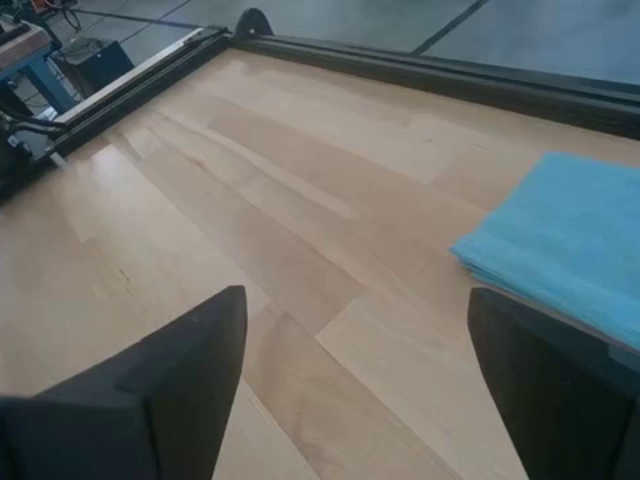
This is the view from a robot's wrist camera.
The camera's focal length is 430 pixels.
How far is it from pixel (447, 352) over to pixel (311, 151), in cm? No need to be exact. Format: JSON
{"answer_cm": 24}

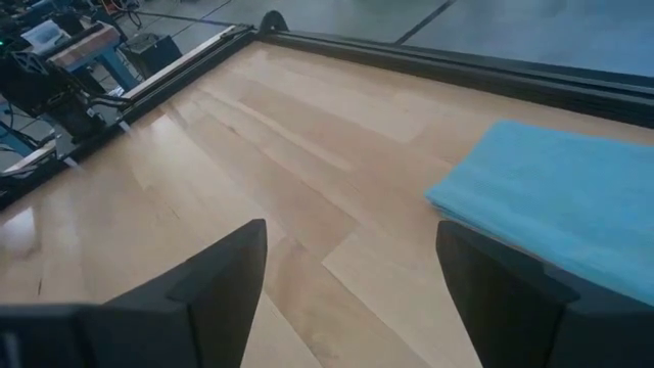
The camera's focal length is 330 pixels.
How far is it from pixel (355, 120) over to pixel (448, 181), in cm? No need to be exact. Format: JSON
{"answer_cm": 15}

